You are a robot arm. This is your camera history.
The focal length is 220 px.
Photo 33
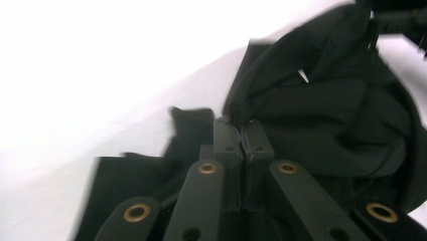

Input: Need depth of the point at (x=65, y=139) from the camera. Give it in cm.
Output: The depth is 13.7 cm.
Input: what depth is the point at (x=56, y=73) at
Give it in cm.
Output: 15.7 cm.
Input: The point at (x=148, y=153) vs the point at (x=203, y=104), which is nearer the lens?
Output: The point at (x=148, y=153) is nearer the lens.
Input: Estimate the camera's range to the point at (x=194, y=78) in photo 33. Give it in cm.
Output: 19.4 cm.
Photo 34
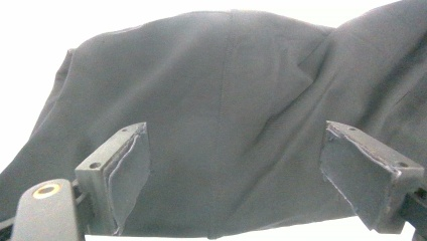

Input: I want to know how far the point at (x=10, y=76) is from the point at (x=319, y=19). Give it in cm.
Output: Straight line: 29.6 cm.
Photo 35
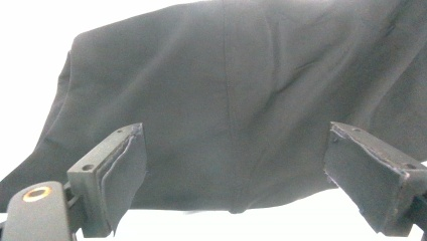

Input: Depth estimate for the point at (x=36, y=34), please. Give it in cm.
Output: Somewhere near 17.9 cm.
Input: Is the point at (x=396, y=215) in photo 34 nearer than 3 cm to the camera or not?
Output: No
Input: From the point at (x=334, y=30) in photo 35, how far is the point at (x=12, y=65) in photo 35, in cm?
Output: Estimated: 27.1 cm.
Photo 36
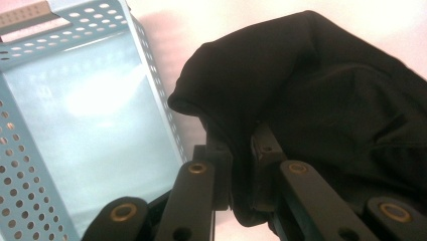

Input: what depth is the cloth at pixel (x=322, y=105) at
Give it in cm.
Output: It's roughly 16.9 cm from the lens.
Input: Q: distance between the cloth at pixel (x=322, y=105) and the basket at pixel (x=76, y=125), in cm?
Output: Roughly 29.3 cm.
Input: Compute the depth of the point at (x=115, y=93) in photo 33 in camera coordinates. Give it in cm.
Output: That's 16.4 cm.
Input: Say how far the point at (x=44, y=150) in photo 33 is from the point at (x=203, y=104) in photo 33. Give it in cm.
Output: The distance is about 11.1 cm.
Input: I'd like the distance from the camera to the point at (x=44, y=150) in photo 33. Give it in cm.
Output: Its depth is about 13.1 cm.
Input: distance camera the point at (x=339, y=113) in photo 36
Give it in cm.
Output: Close to 17.1 cm.
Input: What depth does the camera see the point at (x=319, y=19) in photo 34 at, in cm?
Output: Somewhere near 23.9 cm.
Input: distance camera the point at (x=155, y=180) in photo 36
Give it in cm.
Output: Somewhere near 30.4 cm.
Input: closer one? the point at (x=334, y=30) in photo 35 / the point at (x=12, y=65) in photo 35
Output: That would be the point at (x=12, y=65) in photo 35.
